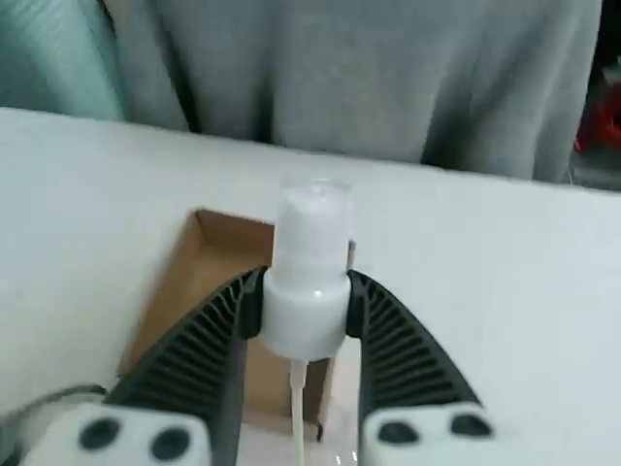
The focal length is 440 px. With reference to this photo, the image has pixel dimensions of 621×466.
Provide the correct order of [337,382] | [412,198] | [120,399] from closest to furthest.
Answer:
[120,399], [337,382], [412,198]

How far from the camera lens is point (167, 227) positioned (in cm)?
46.8

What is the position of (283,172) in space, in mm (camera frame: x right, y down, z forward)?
(-42, -74, 528)

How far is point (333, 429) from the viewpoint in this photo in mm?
348

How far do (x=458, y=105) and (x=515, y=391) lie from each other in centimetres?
30.4

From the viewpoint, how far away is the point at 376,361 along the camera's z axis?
9.8cm

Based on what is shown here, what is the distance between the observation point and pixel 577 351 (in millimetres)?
408

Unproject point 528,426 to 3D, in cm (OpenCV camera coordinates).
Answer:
(17.3, 16.0, 36.3)

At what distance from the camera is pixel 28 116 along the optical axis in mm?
572

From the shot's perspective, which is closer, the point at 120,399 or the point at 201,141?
the point at 120,399

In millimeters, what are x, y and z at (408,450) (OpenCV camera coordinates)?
(15, 36, 72)

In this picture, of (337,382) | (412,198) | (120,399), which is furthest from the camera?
(412,198)

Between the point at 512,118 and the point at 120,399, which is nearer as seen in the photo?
the point at 120,399

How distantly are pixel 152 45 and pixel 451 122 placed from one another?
34.2cm

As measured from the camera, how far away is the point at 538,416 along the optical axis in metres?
0.37

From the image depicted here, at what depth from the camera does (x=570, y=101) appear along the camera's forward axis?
486 millimetres

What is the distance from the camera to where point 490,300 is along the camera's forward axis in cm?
43.4

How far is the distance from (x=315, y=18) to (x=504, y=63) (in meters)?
0.20

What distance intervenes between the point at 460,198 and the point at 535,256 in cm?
10.4

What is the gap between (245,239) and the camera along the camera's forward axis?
0.43 metres

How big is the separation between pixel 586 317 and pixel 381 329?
0.41 meters

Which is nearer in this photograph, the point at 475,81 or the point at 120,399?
the point at 120,399

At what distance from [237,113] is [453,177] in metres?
0.27
